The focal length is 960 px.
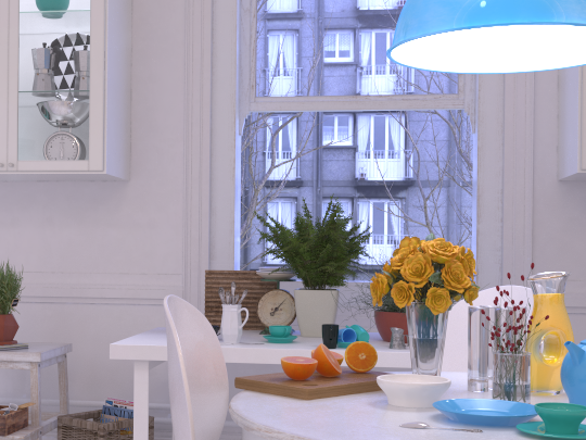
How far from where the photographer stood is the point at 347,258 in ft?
11.4

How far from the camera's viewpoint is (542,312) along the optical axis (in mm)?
2122

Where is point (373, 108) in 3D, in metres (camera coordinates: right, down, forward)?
(0.35, -0.48, 4.25)

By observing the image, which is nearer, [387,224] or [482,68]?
[482,68]

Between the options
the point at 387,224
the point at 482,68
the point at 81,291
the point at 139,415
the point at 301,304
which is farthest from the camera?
the point at 387,224

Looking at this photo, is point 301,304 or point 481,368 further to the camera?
point 301,304

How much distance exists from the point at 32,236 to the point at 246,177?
343cm

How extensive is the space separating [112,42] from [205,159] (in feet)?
2.10

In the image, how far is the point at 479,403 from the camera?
6.14 ft

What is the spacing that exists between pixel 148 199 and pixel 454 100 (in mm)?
1386

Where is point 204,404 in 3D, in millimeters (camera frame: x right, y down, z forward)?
(-188, 392, 2024)

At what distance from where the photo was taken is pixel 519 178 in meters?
4.05

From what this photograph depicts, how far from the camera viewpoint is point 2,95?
384cm

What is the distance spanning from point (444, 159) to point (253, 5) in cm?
340

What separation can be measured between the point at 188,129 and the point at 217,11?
535 mm

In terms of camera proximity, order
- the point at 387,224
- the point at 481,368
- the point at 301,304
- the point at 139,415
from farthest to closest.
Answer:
the point at 387,224 > the point at 301,304 > the point at 139,415 > the point at 481,368

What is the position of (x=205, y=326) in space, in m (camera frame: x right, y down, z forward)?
(-0.19, 0.23, 2.06)

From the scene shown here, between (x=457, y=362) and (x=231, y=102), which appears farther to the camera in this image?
(x=231, y=102)

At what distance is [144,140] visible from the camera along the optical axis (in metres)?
4.19

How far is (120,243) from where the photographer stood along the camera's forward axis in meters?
4.19

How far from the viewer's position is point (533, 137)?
160 inches

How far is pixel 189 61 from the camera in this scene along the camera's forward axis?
4.17 metres

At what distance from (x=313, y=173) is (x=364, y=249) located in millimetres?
3960
